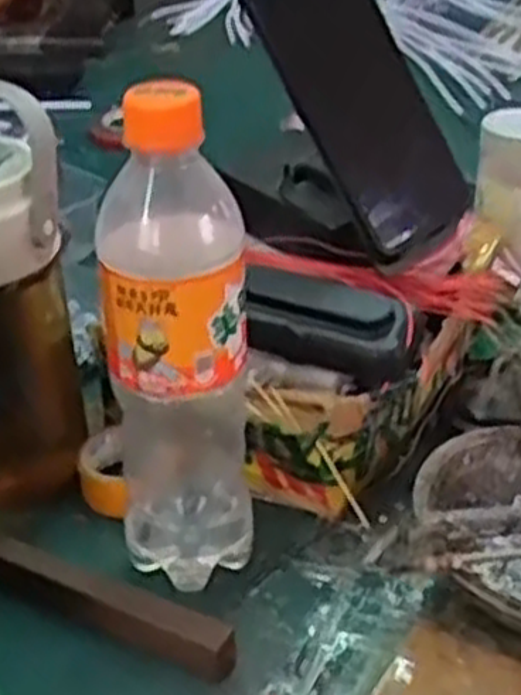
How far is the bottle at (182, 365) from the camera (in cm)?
46.5
